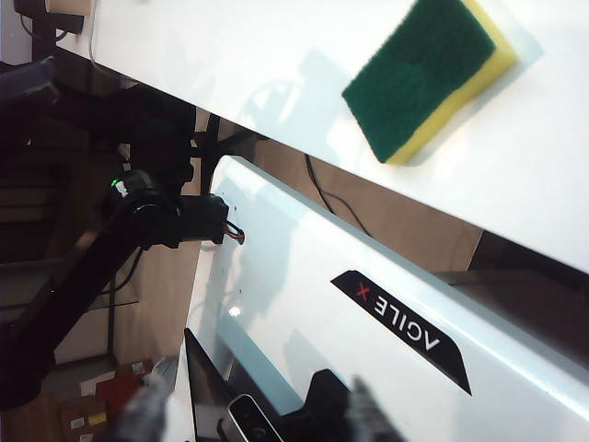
[request] How far is the point at [116, 298] from where the picture was taken, in metres?
[reply] 3.889 metres
[request] the camera and the point at [317, 102] less than 0.2 metres apart?
[reply] no
[request] distance from camera to the point at [269, 367], in metres?
[reply] 0.478 metres
[request] Pick the nearer of the point at [25, 183] and the point at [485, 352].
[reply] the point at [485, 352]
[request] Now determine: the point at [174, 250] or the point at [497, 332], which is farther from the camera?
[reply] the point at [174, 250]
[request] What distance is there between the point at [497, 332] and the point at [174, 250], in metres?
[reply] 2.852 metres
